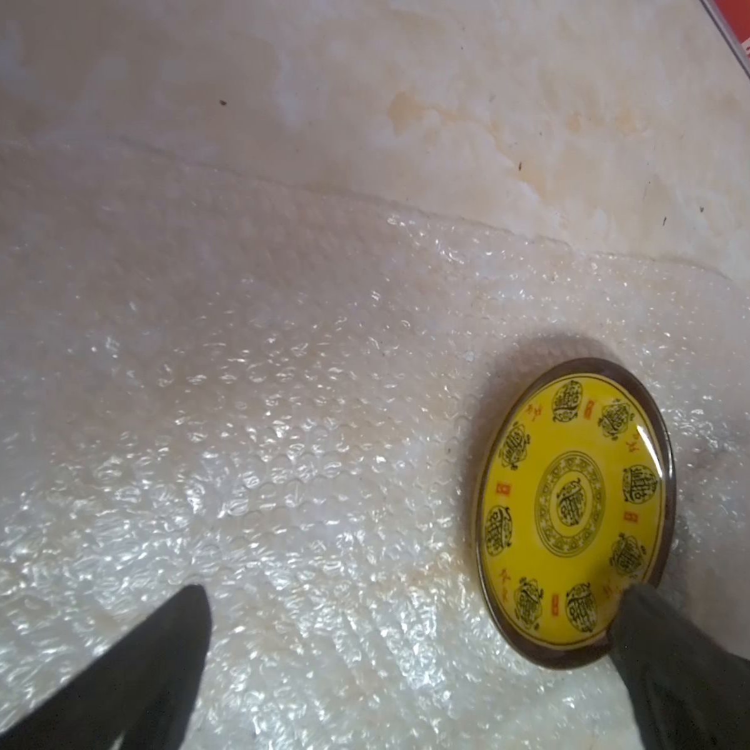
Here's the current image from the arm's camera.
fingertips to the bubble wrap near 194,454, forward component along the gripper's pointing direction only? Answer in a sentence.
The approach-axis offset between the TCP and the bubble wrap near 194,454 is 62 mm.

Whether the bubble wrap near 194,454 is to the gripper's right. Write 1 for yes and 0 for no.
0

